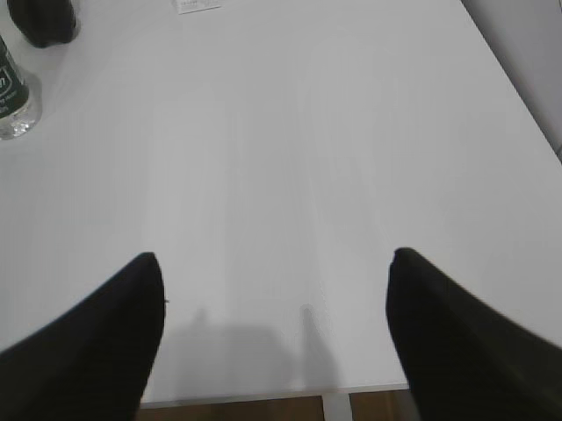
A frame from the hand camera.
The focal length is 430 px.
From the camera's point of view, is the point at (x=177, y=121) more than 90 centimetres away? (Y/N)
N
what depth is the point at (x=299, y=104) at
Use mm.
Close to 371 millimetres.
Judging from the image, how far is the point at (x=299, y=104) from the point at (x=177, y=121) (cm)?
My estimate is 10.4 centimetres.
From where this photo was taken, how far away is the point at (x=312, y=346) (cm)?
The camera is 26.2 centimetres from the point at (x=312, y=346).
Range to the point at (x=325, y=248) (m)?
Its depth is about 0.297 metres.
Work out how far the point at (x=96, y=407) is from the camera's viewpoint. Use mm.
Roughly 78 millimetres from the viewpoint.
